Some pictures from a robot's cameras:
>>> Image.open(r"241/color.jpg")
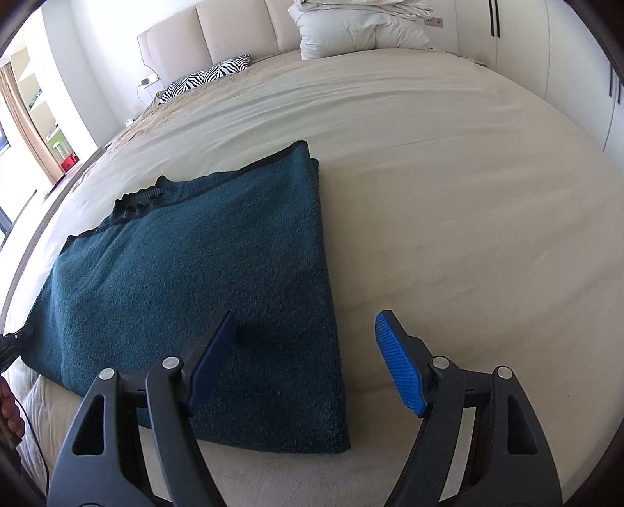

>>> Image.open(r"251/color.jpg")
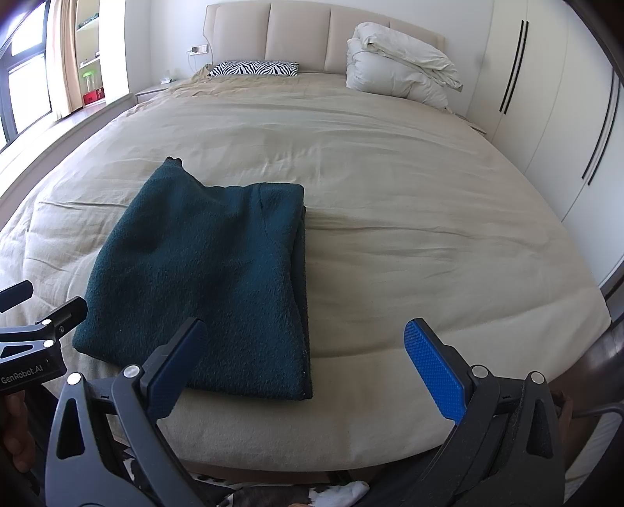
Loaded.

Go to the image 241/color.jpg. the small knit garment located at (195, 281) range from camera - 16.9 centimetres.
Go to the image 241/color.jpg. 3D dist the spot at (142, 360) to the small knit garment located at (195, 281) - 7.7 centimetres.
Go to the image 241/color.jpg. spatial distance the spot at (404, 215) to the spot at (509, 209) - 11.1 centimetres.
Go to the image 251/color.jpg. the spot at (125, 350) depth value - 12.6 centimetres.
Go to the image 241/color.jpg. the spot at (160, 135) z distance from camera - 53.2 centimetres.
